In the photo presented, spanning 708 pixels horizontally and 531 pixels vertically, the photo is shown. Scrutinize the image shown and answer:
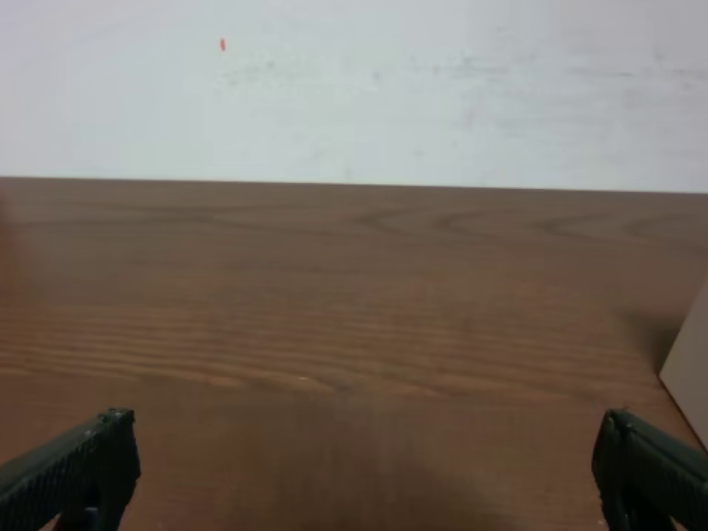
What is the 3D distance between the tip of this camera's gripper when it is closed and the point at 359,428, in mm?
219

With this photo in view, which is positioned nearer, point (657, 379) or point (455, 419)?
point (455, 419)

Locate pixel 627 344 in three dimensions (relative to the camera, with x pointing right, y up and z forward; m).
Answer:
(0.210, -0.061, 0.363)

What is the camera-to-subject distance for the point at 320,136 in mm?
600

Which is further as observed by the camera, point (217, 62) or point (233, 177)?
point (233, 177)

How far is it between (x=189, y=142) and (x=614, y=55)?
513 millimetres

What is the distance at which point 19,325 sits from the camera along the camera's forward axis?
39.4 cm

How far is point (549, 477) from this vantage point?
27.1cm

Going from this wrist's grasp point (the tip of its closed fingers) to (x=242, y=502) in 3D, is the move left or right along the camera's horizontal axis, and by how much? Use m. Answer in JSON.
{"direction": "left", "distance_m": 0.061}

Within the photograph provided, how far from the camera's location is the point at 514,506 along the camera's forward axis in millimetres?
257

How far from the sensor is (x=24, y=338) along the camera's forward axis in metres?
0.379

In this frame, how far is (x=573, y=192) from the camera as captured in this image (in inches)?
23.63

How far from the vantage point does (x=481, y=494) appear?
0.863 ft

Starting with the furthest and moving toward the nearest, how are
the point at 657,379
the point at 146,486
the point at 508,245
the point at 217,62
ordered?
the point at 217,62 > the point at 508,245 > the point at 657,379 > the point at 146,486

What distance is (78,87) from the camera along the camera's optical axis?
1.952ft

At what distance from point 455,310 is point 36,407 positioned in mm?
315

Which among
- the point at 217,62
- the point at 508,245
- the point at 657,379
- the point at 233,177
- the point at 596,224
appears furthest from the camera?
the point at 233,177

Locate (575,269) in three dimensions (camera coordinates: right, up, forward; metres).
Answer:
(0.212, -0.004, 0.454)

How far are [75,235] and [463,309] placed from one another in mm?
420

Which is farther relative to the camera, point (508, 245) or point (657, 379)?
point (508, 245)

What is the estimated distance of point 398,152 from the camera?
600 mm

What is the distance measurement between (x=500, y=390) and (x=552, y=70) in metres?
0.387

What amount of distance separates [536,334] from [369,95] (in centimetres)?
34.2

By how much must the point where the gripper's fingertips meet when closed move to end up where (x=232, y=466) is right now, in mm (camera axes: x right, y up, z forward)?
(-71, -84, 185)

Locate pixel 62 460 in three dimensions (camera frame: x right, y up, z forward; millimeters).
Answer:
(-46, -31, 76)

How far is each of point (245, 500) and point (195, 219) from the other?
362 millimetres

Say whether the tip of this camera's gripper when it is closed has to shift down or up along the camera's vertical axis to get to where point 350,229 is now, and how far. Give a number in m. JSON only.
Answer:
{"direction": "up", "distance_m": 0.073}
